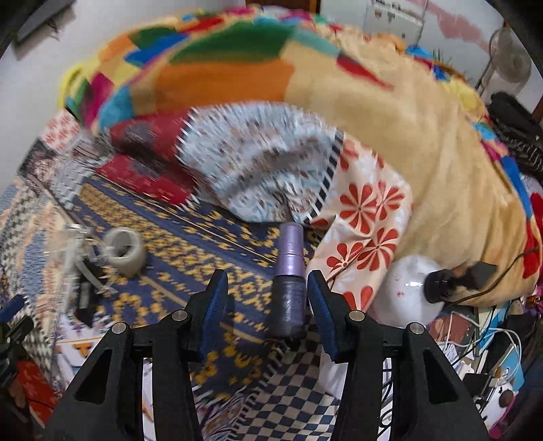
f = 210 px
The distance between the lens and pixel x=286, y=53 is 0.188 m.
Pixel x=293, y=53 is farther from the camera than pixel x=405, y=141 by 0.029 m.
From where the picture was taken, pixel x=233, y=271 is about 0.163 m away.
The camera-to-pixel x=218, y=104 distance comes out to 0.192 m.
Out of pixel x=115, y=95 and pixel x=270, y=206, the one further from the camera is pixel x=115, y=95.
